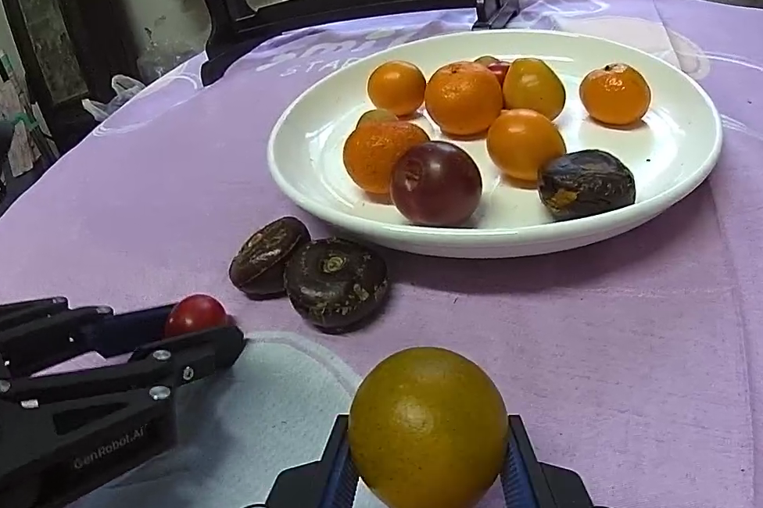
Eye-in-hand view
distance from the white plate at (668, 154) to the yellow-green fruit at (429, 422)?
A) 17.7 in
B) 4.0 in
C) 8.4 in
C
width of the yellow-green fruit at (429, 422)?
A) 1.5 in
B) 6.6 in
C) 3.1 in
A
